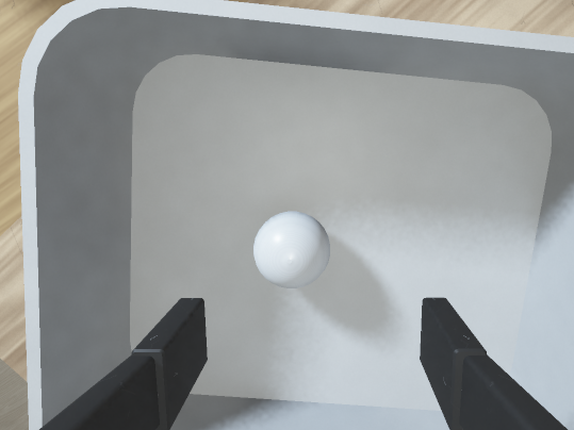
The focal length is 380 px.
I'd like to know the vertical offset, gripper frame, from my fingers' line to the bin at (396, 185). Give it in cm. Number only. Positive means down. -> -3.1
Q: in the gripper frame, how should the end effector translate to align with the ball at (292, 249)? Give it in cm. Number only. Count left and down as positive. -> (1.3, -0.4)
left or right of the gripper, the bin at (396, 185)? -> right
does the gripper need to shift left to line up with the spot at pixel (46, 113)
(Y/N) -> Y.
